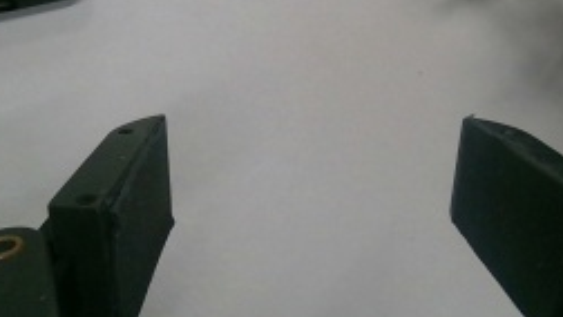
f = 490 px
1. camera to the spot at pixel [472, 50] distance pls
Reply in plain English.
I'd say 11.8 inches.
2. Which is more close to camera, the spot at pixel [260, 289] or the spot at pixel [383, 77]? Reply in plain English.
The spot at pixel [260, 289] is closer.
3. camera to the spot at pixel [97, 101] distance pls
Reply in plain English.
About 6.5 inches from the camera.
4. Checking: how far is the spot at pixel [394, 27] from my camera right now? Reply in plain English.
10.6 inches.
